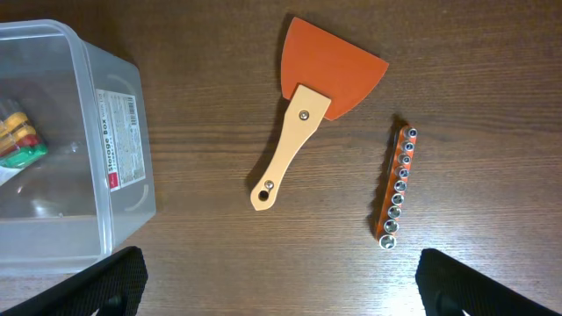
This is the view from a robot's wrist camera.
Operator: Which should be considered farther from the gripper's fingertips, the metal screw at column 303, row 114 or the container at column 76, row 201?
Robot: the container
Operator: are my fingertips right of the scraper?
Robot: no
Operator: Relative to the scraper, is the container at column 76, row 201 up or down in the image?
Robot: down
